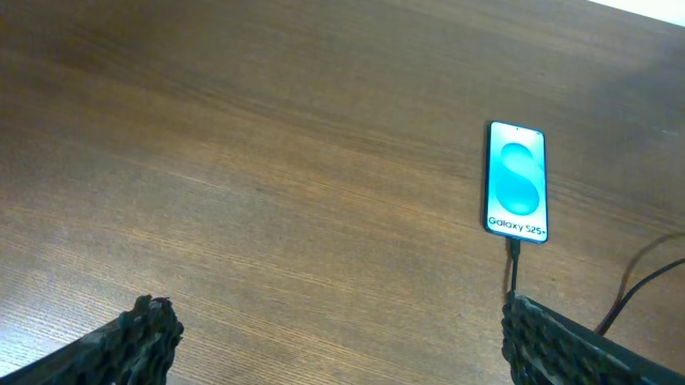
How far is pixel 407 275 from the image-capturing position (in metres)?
0.38

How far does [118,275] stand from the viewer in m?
0.34

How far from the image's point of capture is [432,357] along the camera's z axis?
0.35 meters

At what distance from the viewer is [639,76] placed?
53.5 centimetres

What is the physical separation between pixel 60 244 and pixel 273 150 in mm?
239

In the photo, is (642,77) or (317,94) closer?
(317,94)

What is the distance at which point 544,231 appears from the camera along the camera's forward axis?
1.325ft

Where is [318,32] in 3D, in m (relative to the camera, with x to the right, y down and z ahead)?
(-0.036, -0.231, 0.499)

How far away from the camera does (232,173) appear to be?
40.0 centimetres

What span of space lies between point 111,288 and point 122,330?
12.83 inches

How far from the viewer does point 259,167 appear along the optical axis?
406 mm

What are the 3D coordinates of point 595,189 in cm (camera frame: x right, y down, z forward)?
(32.6, -0.4, 44.4)

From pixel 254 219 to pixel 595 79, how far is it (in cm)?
53.9

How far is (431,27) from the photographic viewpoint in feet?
1.73

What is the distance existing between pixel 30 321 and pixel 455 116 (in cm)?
51.7

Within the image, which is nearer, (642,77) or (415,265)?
(415,265)

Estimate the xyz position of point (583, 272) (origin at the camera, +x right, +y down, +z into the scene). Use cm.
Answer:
(27.9, 9.2, 39.9)

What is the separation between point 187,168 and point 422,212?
275 mm

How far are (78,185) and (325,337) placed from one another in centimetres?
31.2

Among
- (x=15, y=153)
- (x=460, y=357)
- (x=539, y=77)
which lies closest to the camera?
(x=460, y=357)

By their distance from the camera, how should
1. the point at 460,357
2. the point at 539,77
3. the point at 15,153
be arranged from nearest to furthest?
the point at 460,357 → the point at 15,153 → the point at 539,77

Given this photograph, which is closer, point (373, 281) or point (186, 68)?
point (373, 281)

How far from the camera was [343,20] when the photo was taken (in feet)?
1.68
